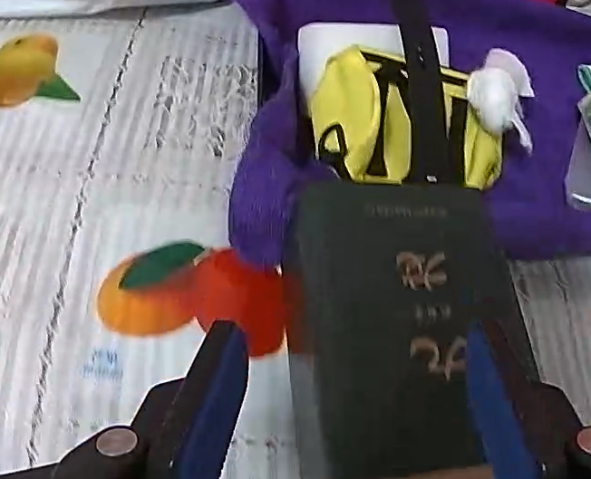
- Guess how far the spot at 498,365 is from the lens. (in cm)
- The spot at 498,365 sits about 9.8 centimetres away.
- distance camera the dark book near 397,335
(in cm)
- Looks like 17.4 centimetres.
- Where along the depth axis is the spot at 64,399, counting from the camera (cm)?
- 20.3 centimetres from the camera.
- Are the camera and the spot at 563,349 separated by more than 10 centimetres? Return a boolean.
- True
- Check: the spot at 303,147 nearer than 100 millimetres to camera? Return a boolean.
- False
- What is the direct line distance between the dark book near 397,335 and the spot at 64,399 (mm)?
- roughly 133 millimetres
